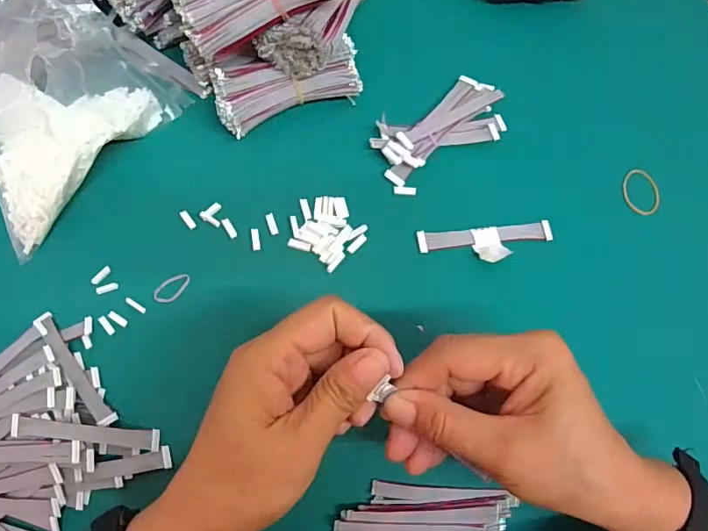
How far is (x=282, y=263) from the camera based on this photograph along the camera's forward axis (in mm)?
324

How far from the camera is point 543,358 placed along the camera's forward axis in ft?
0.695

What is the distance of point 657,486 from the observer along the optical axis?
0.669 ft

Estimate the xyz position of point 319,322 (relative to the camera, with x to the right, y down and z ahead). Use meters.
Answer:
(-0.014, 0.024, 0.227)

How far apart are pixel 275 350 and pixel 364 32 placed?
27.4 centimetres

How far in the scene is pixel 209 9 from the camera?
28.1 centimetres

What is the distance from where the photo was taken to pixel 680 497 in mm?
206

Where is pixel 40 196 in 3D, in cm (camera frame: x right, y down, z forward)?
(-19.7, -4.9, 30.1)

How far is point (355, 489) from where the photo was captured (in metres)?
0.280

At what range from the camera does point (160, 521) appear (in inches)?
7.84

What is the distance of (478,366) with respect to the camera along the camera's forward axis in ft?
0.717

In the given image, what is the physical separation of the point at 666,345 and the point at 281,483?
0.881 ft

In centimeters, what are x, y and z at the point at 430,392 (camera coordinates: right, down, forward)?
(3.3, 5.3, 22.4)

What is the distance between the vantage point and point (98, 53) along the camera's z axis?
0.997 feet
